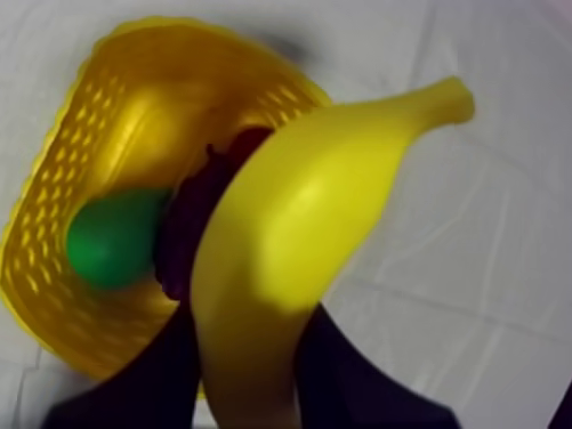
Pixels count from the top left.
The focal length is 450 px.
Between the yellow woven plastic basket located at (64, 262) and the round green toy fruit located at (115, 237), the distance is 5.7 cm.
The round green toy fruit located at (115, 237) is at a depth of 27.1 cm.
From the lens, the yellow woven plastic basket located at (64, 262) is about 29.1 cm away.
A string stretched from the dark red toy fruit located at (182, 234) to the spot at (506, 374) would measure 43.8 cm.
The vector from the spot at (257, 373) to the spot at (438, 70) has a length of 35.4 cm.
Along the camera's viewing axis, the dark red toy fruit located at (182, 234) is 29.1 cm out.
